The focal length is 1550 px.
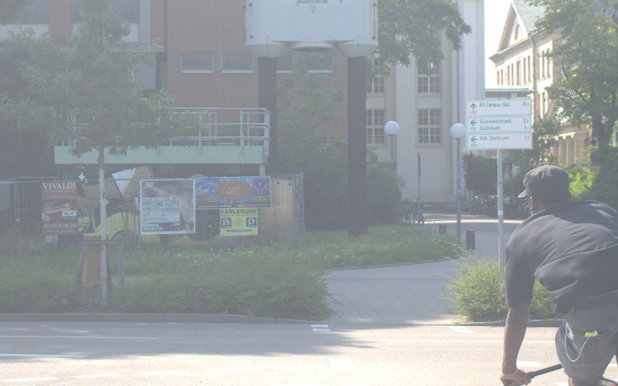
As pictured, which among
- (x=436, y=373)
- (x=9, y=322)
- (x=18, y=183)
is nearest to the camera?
(x=436, y=373)

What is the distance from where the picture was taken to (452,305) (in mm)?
25470

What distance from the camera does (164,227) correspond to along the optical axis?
34.4 metres

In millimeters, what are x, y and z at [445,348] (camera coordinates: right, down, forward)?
(1639, 1846, 18602)

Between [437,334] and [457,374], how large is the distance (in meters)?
5.72

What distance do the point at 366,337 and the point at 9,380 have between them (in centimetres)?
694

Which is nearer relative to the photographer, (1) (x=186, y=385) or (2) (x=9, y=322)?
(1) (x=186, y=385)

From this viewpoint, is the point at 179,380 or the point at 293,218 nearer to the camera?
the point at 179,380

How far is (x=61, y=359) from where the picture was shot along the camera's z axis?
1705 centimetres

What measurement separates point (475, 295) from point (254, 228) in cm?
1141

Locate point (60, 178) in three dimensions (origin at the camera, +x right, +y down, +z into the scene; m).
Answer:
(-6.88, -0.40, 43.10)

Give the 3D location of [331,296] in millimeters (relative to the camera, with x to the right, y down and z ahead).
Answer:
(354, 1613, 24244)

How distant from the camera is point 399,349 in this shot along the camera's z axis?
737 inches

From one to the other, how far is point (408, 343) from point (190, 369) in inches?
173

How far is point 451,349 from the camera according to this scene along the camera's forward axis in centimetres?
1861

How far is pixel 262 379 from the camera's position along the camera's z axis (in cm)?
1496

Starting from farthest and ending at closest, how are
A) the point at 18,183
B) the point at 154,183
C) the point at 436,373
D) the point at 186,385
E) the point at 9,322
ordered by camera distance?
the point at 18,183
the point at 154,183
the point at 9,322
the point at 436,373
the point at 186,385

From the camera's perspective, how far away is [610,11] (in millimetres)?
58952

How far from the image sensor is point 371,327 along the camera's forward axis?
22.5m

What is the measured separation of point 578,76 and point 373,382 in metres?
49.8

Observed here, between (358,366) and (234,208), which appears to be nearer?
(358,366)

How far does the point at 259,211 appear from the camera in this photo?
3462 centimetres

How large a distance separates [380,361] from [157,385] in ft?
10.6
